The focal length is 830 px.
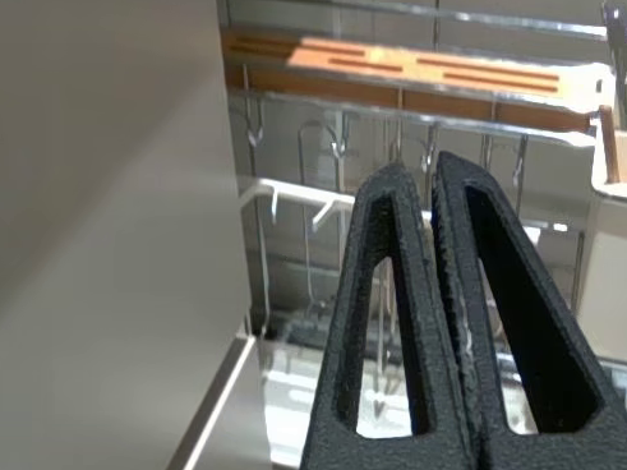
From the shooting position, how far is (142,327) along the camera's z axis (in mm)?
443

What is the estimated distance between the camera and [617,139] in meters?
0.553

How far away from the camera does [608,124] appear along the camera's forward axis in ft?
1.797

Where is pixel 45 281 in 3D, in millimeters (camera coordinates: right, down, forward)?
(-108, 19, 343)

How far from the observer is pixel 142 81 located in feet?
1.298

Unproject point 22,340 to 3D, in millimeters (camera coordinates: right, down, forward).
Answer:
(-114, 41, 334)

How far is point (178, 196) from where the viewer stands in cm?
45.8

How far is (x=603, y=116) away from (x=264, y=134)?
278mm

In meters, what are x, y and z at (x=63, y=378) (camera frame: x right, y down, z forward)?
(-0.109, 0.062, 0.371)

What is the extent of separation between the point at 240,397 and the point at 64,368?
10.93 inches

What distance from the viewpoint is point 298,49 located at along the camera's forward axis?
664 millimetres

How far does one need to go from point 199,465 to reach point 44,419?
21.7 centimetres

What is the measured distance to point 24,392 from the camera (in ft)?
1.126

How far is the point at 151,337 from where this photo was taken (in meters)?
0.456

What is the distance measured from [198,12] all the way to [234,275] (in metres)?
0.195

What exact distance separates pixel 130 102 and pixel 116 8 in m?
0.045

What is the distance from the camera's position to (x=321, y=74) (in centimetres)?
64.4
